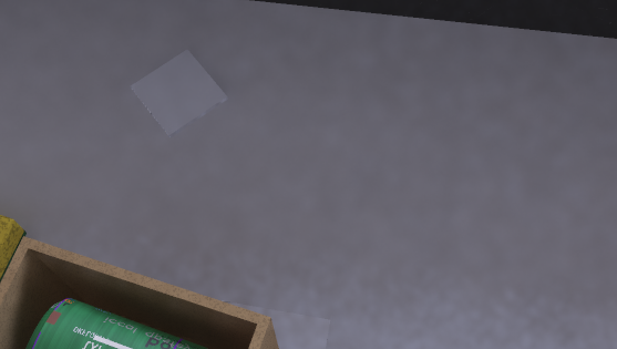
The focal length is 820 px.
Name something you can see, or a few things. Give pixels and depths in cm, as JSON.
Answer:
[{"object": "tile", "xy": [178, 93], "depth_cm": 85.4}]

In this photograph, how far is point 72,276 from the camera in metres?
0.663

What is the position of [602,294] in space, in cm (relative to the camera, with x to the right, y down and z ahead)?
(27.7, 11.3, 76.8)

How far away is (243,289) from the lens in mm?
776

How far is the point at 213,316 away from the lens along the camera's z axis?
0.619 meters

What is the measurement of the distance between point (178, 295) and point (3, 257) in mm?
258

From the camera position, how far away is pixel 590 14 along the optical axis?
0.848 metres

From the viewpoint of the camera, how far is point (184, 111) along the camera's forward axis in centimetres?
84.6

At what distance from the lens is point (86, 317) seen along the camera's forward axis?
60.2 centimetres

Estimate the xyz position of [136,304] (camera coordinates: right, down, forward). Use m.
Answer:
(-0.144, 0.109, 0.681)

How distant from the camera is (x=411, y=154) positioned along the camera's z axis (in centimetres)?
82.9

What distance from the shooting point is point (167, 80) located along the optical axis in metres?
0.861
